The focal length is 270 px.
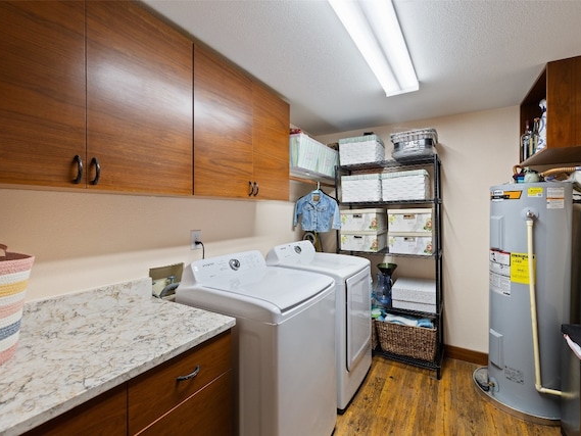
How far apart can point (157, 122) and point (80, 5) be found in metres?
0.42

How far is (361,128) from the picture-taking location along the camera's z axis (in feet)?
9.56

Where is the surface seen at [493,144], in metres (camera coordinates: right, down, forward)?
(1.80, -0.65, 2.35)

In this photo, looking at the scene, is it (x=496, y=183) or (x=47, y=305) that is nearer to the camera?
(x=47, y=305)

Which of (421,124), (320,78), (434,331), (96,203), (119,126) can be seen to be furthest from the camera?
(421,124)

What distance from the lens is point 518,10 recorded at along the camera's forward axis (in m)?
1.19

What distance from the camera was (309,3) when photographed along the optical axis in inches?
46.9

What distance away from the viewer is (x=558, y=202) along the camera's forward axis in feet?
5.54

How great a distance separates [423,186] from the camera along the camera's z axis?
2311mm

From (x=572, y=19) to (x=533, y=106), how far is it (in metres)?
1.15

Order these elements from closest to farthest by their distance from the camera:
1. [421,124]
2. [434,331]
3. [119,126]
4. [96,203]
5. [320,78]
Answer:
[119,126]
[96,203]
[320,78]
[434,331]
[421,124]

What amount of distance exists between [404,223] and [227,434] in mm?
1978

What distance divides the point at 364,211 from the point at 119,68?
6.78ft

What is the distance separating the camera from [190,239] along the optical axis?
177 centimetres

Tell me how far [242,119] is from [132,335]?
48.7 inches

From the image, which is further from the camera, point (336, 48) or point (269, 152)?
point (269, 152)

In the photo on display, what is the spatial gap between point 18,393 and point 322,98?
2.20 meters

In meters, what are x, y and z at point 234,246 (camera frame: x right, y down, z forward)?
(-0.42, 0.22, 2.09)

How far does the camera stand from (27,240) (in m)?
1.11

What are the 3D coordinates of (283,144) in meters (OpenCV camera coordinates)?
(-0.05, -0.55, 2.06)

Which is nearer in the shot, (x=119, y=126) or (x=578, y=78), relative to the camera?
(x=119, y=126)

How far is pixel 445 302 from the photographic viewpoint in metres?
2.58

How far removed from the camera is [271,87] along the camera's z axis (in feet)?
6.46
